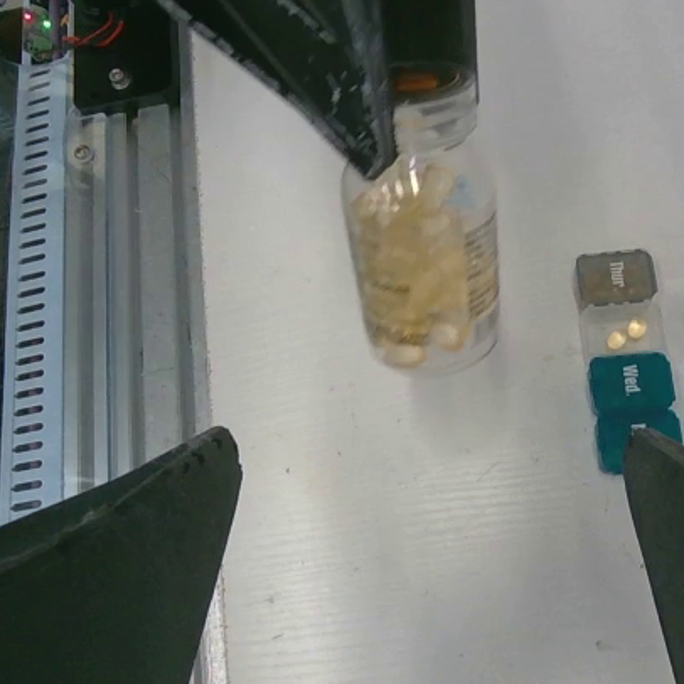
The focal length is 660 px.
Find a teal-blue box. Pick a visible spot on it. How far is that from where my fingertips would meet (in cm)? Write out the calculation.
Where the fingertips would meet: at (432, 443), depth ~ 14.9 cm
Teal-blue box: at (625, 381), depth ~ 32.3 cm
Forward = object depth - fingertip depth = 32.3 - 14.9 = 17.4 cm
Right of the fingertips ~ 9.3 cm
Down from the fingertips ~ -1.0 cm
Total distance = sqrt(forward**2 + right**2 + down**2) = sqrt(17.4**2 + 9.3**2 + (-1.0)**2) = 19.8 cm
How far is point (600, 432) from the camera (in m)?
0.318
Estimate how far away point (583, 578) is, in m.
0.321
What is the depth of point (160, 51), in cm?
43.3
